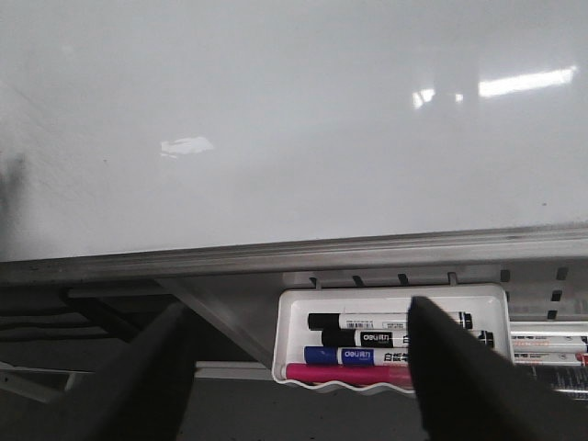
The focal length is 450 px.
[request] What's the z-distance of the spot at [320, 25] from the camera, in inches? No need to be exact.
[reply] About 10 in.
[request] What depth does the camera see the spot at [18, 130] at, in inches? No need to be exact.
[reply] Estimated at 13 in.
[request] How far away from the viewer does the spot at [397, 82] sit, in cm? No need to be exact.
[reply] The depth is 24 cm.
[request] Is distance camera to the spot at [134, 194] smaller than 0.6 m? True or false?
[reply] true
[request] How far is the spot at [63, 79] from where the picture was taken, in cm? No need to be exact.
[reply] The depth is 30 cm.
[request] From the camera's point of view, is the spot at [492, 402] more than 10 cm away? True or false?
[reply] false
